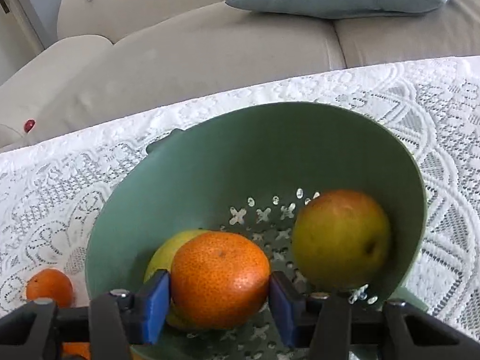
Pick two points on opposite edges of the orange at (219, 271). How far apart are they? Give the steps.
Real size ≈ 3.9 cm
Endpoints: (218, 329), (221, 232)
Size in pixels = √((221 − 218)² + (329 − 232)²) = 97 px
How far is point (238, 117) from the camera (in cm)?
25.9
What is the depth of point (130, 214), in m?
0.243
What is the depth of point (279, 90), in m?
0.438
